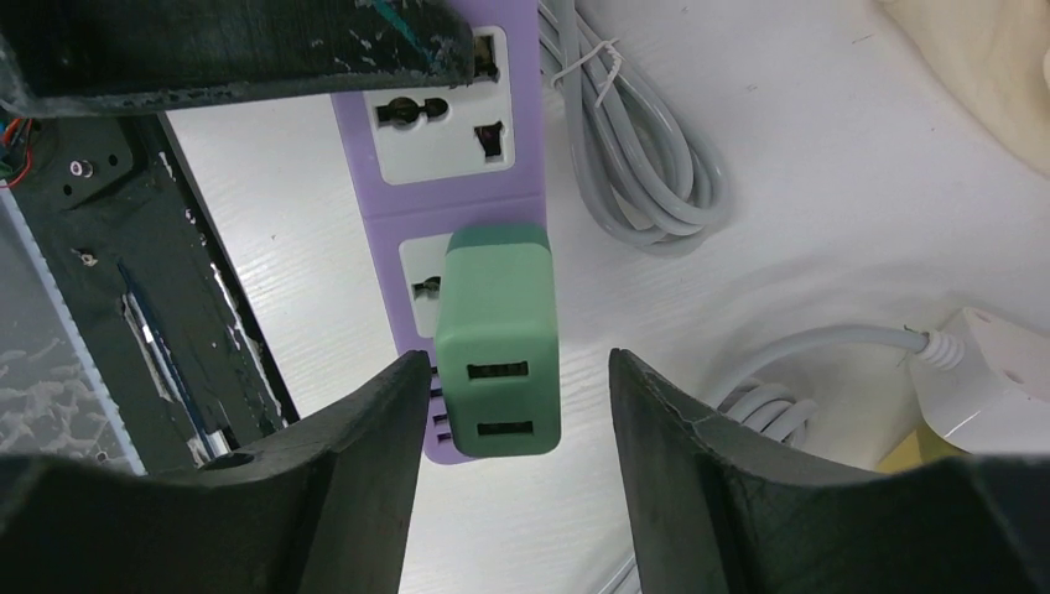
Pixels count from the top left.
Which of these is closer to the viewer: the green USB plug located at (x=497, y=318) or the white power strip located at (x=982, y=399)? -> The green USB plug.
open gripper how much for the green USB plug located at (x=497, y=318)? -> 2.5 centimeters.
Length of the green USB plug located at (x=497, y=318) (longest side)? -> 5.5 centimeters.
